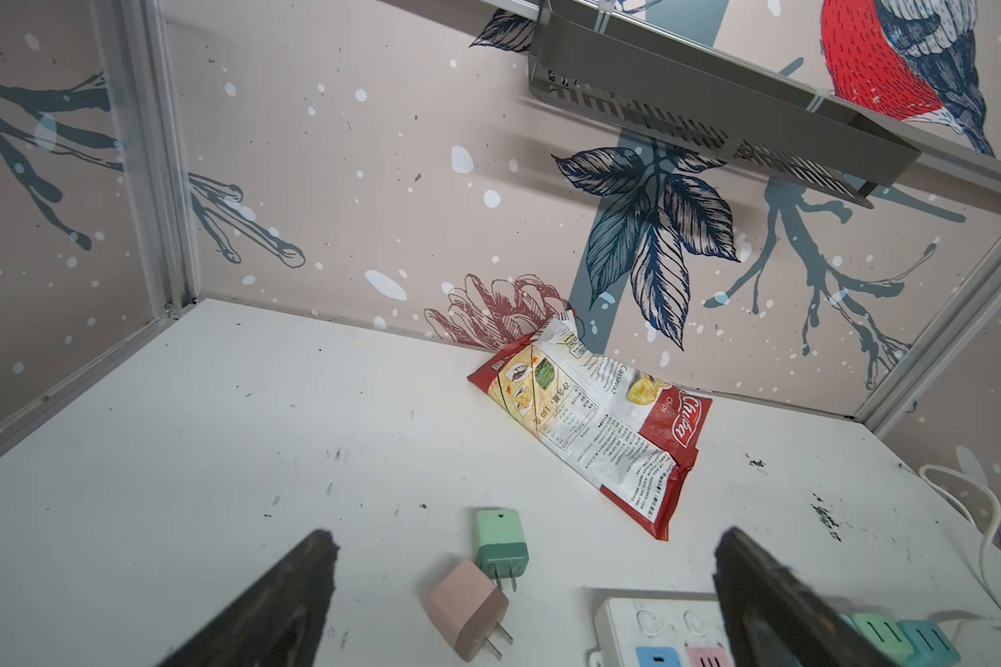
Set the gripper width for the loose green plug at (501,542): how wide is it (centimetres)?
Best guess: 4.5 centimeters.
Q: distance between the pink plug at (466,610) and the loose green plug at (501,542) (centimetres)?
I get 5.7 centimeters.
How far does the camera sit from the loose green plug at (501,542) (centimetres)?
That's 32.1 centimeters.
